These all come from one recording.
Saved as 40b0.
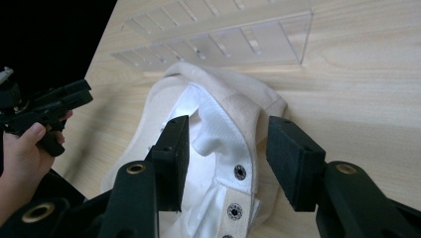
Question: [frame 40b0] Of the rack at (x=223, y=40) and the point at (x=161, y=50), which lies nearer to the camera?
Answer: the rack at (x=223, y=40)

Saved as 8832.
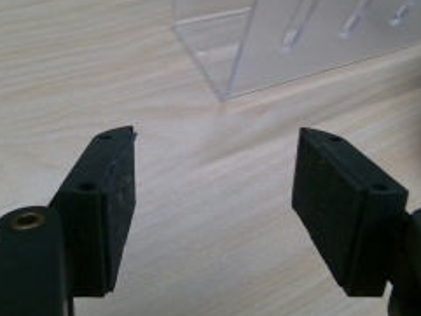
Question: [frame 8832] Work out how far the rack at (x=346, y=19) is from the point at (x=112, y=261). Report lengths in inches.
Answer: 6.7 inches

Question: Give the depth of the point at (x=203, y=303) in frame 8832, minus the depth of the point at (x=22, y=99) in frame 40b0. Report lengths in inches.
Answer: -8.4 inches

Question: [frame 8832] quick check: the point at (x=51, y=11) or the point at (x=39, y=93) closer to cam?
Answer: the point at (x=39, y=93)

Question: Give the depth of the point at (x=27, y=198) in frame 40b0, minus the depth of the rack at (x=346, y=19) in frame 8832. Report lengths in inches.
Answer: 7.4 inches

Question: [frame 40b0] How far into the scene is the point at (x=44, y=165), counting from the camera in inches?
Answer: 15.1 inches

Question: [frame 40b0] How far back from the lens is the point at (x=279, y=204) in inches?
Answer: 7.7 inches

